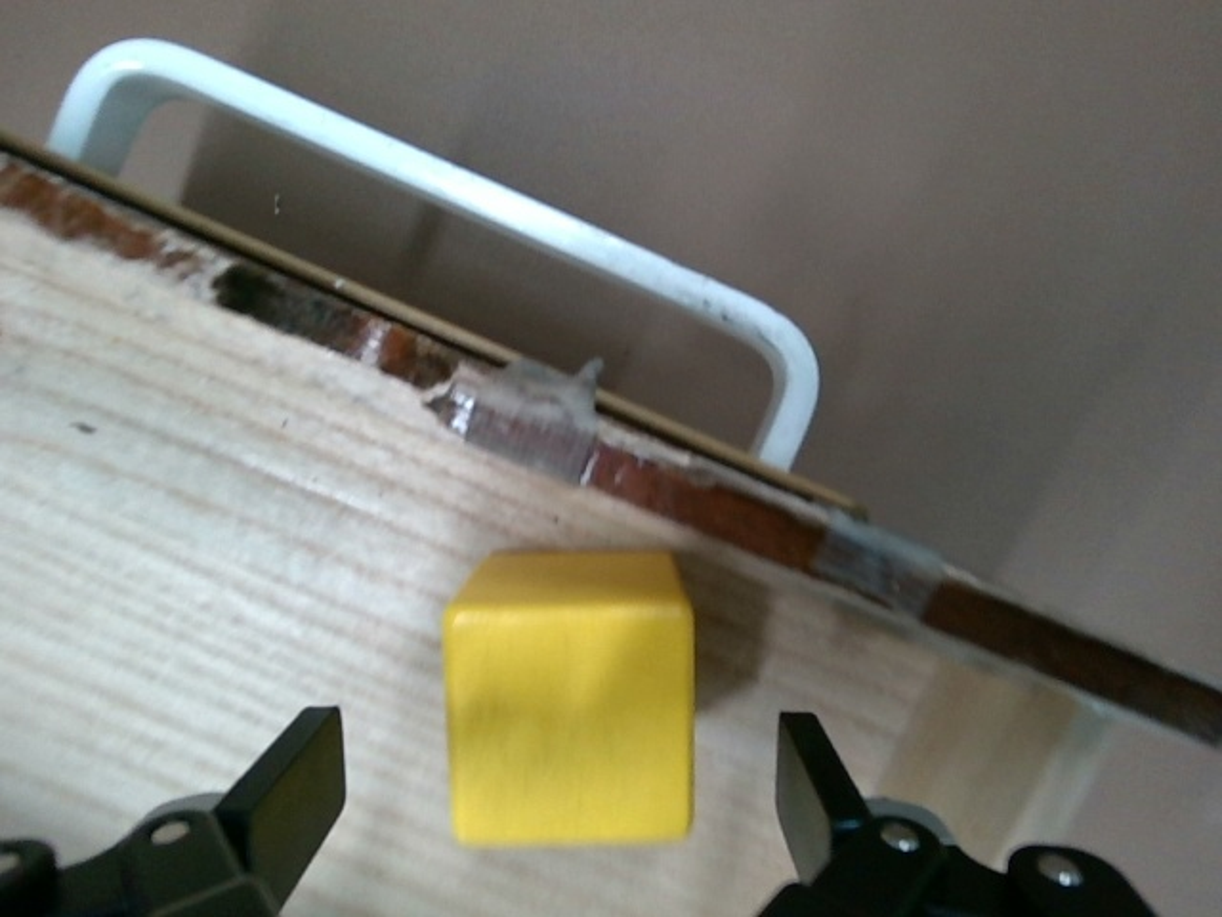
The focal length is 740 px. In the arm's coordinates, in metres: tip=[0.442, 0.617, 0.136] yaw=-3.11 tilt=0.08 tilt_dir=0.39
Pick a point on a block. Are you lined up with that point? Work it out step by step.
Block: at (569, 723)
Where the gripper would land: (567, 730)
Error right in the image ≈ 0.003 m
Error up in the image ≈ 0.011 m
Image right, in the arm's axes = (cos(yaw), sin(yaw)) = (cos(-3.11), sin(-3.11)) = (-1.000, -0.032)
Image up, in the arm's axes = (-sin(yaw), cos(yaw)) = (0.032, -1.000)
Move = error right × image right + error up × image up = 0.003 × (-1.000, -0.032) + 0.011 × (0.032, -1.000) = (-0.003, -0.011) m
New position = tip + move = (0.442, 0.617) + (-0.003, -0.011) = (0.439, 0.606) m
Distance to move = √((-0.003)² + (-0.011)²) = 0.011 m
Lined up (within 0.02 m)? 0.011 < 0.02, so yes
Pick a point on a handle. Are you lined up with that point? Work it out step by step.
Handle: at (480, 191)
Where the gripper would land: (567, 730)
Error right in the image ≈ -0.015 m
Error up in the image ≈ 0.116 m
Image right, in the arm's axes = (cos(yaw), sin(yaw)) = (cos(-3.11), sin(-3.11)) = (-1.000, -0.032)
Image up, in the arm's axes = (-sin(yaw), cos(yaw)) = (0.032, -1.000)
Move = error right × image right + error up × image up = -0.015 × (-1.000, -0.032) + 0.116 × (0.032, -1.000) = (0.019, -0.116) m
New position = tip + move = (0.442, 0.617) + (0.019, -0.116) = (0.461, 0.501) m
Distance to move = √(0.019² + (-0.116)²) = 0.118 m
Lined up (within 0.02 m)? 0.118 ≥ 0.02, so no
